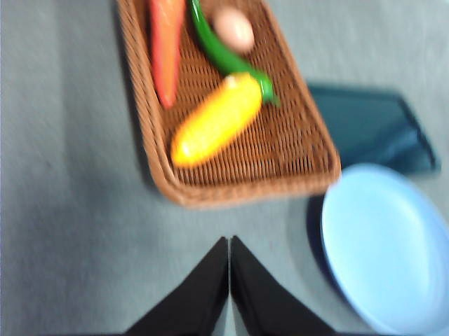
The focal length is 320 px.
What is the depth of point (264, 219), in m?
0.344
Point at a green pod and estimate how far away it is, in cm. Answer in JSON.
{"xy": [221, 53], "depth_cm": 38.5}
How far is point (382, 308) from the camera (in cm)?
34.7
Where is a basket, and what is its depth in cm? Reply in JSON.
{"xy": [231, 192], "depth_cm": 26.4}
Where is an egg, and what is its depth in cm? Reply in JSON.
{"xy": [234, 29], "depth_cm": 39.9}
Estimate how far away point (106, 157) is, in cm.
30.8
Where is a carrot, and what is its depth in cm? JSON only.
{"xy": [167, 42], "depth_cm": 33.9}
